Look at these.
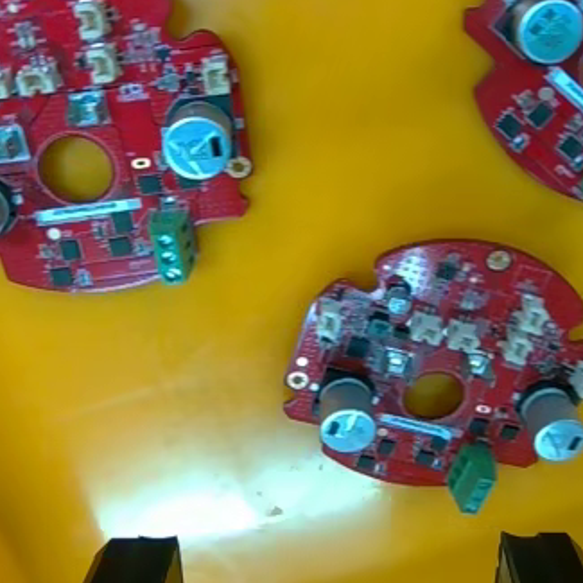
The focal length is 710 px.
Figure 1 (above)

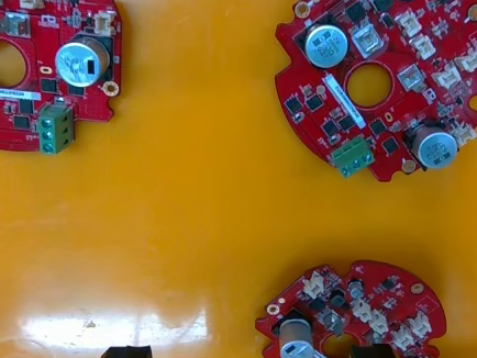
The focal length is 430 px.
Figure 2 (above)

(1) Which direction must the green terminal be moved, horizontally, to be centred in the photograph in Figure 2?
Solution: right
